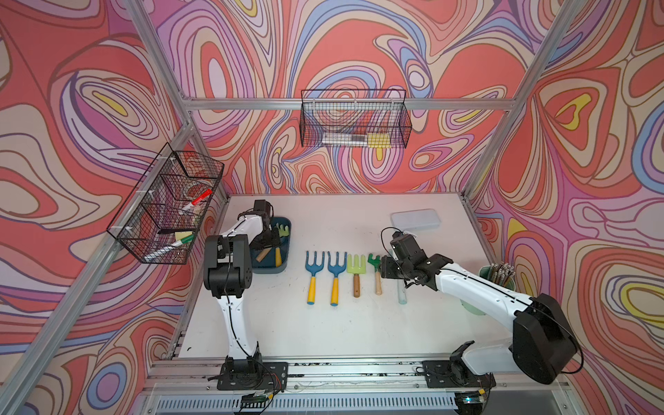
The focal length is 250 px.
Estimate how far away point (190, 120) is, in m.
0.940
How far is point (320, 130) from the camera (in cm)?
102.5
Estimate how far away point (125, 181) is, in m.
0.679
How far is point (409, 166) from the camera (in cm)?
116.5
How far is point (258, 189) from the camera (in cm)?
124.4
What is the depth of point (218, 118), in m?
0.969
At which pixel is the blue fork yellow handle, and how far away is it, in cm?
(336, 269), 97.4 cm
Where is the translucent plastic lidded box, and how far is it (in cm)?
(413, 219), 110.6 cm
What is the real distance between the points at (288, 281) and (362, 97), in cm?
73.2
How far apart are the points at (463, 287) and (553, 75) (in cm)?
74.9
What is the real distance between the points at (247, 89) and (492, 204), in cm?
107.5
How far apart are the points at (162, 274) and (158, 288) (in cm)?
4.4
